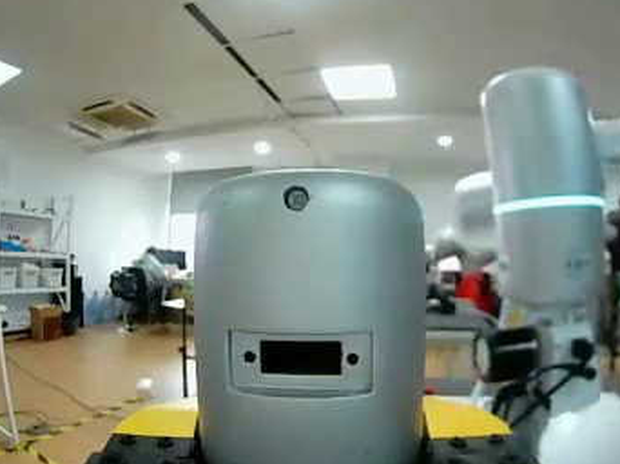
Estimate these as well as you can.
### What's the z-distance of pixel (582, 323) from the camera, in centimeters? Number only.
23.8

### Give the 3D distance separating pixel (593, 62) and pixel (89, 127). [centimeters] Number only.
534.9

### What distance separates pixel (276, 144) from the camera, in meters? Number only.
4.743

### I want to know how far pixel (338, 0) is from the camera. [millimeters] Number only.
2140

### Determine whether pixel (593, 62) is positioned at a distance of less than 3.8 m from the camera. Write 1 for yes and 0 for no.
1

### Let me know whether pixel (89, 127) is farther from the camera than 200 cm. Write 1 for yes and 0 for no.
1

